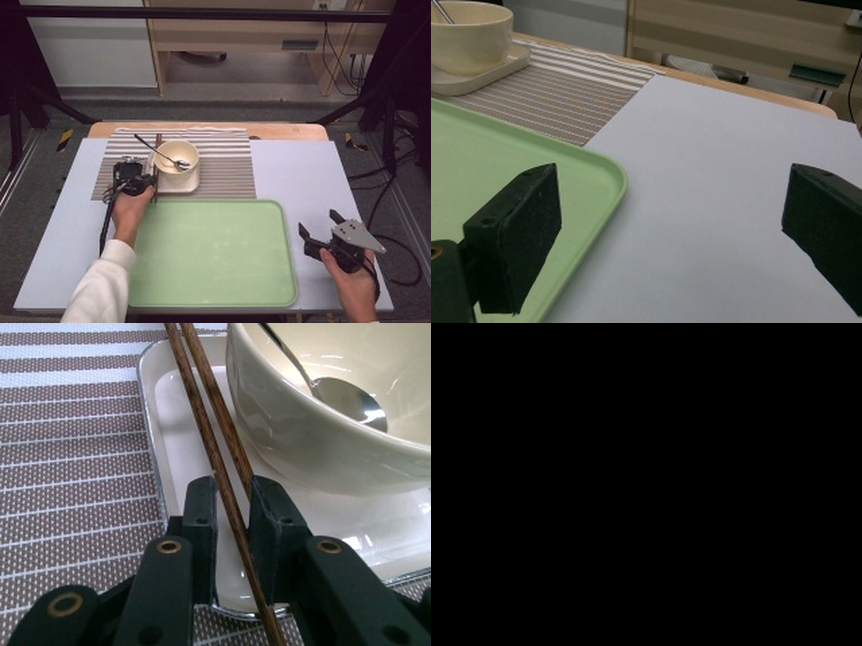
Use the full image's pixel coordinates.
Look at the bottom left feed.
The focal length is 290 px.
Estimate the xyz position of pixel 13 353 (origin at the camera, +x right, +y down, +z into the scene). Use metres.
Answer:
(-0.117, -0.076, 0.162)

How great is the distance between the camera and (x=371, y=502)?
151 mm

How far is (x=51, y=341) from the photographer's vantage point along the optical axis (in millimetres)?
172

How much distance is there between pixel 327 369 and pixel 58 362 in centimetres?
15.4

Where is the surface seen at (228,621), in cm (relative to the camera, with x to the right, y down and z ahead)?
(0.5, 5.3, 11.3)

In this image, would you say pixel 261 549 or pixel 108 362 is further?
pixel 108 362

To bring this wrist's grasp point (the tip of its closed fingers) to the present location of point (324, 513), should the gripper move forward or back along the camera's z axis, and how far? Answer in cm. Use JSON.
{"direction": "forward", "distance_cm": 3.0}

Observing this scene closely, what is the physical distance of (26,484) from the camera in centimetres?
12.7

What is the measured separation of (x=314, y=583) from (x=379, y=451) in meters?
0.044

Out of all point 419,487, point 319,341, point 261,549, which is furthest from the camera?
point 319,341

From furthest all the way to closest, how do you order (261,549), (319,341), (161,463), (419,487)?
(319,341)
(161,463)
(419,487)
(261,549)

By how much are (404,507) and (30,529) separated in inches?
6.96

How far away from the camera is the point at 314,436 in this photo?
0.299ft

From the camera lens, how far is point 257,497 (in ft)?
0.295

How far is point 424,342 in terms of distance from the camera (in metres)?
0.147

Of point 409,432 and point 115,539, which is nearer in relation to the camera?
point 115,539

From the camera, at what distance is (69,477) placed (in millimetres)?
132

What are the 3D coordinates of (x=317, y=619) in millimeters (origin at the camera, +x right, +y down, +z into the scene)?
(22, 30, 65)

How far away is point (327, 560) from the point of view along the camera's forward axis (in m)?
0.065

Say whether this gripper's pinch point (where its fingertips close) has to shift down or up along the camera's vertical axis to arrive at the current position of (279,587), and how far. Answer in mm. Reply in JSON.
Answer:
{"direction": "down", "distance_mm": 19}

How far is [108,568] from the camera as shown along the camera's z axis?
0.379ft

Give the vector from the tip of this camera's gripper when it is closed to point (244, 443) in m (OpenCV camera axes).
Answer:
(0.011, -0.029, 0.042)

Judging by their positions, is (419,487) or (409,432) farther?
(409,432)

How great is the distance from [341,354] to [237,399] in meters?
0.086

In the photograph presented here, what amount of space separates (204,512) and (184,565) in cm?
2.0

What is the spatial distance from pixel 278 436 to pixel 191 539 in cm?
5.2

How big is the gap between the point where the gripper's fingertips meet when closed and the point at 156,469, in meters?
0.033
